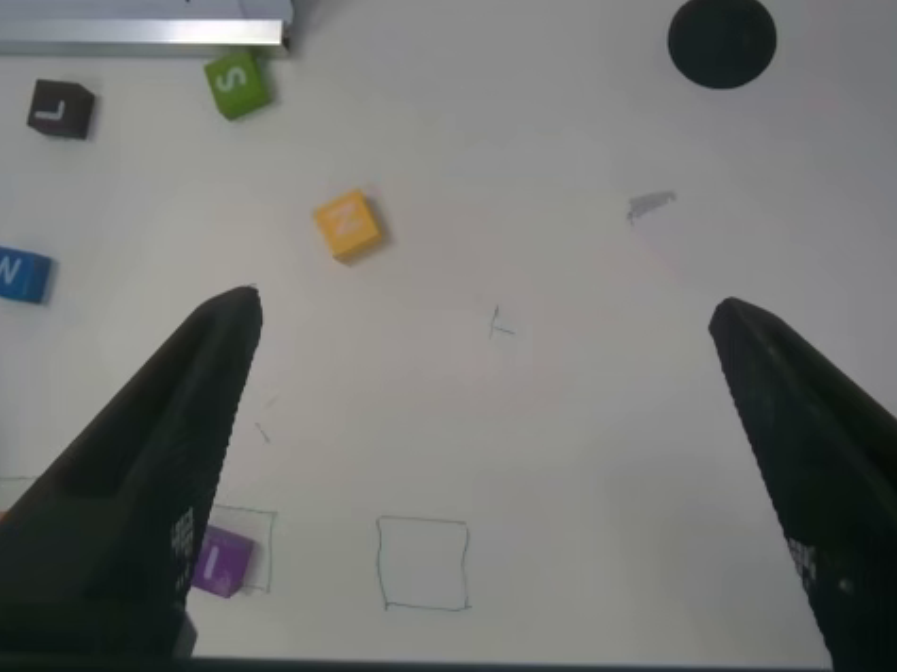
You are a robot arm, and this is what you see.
1. which one's actually smaller, the drawn square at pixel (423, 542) or the block at pixel (61, 102)?
The block
2. Given that the drawn square won't move, must the block at pixel (61, 102) go left or right to reach it?
Right
3. Image-space vertical direction of the drawn square relative to the block at pixel (61, 102): up or down?
Down
